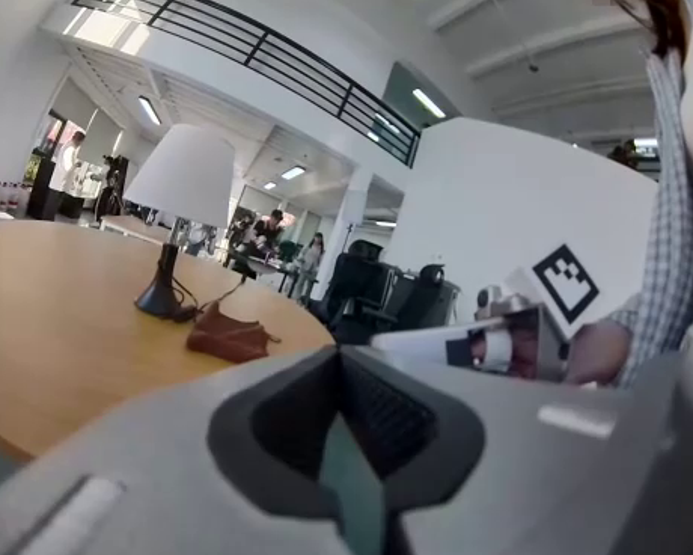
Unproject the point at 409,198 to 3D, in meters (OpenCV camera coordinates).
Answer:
(0.958, -1.165, 3.222)

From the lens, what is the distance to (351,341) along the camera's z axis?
156.2 centimetres

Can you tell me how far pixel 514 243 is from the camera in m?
1.86

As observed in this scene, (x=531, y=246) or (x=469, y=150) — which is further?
(x=469, y=150)

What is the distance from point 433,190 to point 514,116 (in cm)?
337.6

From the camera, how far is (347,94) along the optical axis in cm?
262.6

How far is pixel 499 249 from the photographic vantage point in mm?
1978

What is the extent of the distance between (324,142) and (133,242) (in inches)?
101.38

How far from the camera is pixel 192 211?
313 millimetres

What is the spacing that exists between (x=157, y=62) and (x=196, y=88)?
57.6cm

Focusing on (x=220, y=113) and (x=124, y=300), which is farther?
(x=220, y=113)

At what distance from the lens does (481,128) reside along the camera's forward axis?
2320 mm

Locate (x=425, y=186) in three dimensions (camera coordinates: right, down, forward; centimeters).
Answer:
(114.8, -126.5, 298.2)

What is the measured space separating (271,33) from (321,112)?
53.78 inches

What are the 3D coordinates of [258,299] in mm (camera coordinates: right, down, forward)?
(-282, 76, 707)

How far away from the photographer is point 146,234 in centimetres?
196.4

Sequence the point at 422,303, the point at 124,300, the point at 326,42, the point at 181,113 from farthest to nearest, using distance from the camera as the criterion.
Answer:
the point at 181,113 > the point at 326,42 > the point at 422,303 > the point at 124,300

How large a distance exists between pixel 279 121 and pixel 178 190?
267.1cm

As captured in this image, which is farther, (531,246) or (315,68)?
(315,68)

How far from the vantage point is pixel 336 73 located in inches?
95.73

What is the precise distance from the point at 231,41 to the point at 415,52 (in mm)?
3065

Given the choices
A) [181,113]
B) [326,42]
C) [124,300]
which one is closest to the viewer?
[124,300]

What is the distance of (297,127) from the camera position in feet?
7.71
